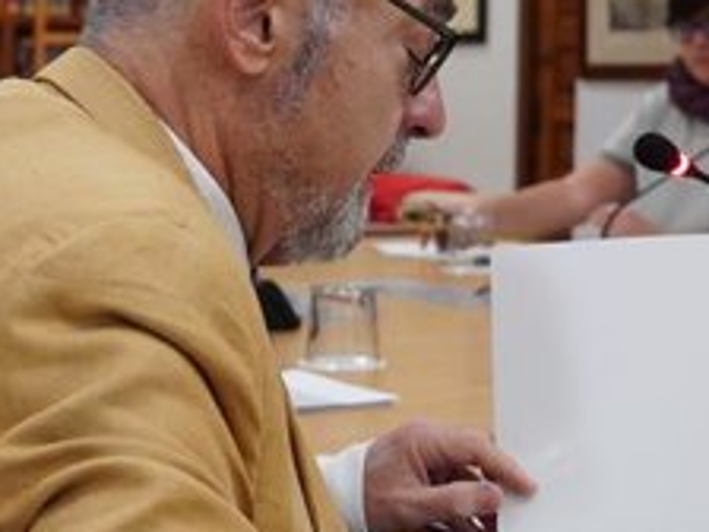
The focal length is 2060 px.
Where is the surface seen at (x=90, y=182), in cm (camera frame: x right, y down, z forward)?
(-14, -5, 111)

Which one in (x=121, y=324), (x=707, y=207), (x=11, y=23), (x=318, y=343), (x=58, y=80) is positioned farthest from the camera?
(x=11, y=23)

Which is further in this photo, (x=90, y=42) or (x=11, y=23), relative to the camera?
(x=11, y=23)

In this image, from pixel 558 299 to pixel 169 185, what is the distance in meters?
0.34

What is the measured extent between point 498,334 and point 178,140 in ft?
0.82

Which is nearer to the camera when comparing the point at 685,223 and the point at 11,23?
the point at 685,223

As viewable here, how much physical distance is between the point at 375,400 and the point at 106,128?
960 mm

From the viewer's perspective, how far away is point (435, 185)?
19.0ft

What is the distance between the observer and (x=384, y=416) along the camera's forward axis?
2.10 metres

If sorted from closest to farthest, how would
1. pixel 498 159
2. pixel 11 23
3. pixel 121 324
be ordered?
pixel 121 324 < pixel 498 159 < pixel 11 23

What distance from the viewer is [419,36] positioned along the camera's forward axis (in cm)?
142

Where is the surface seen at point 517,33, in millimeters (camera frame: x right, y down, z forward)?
(540, -771, 6809)

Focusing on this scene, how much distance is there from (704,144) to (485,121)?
9.11 feet

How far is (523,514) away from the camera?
143 centimetres

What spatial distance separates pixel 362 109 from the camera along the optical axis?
141 centimetres

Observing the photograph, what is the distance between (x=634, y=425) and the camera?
1.42 metres

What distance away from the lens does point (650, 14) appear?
18.8ft

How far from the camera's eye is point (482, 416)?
2124mm

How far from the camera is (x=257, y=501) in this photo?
3.78 feet

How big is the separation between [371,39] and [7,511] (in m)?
0.48

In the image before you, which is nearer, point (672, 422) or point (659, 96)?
point (672, 422)

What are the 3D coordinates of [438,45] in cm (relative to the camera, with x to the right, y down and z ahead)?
(6, -15, 144)

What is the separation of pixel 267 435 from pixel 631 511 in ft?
1.29
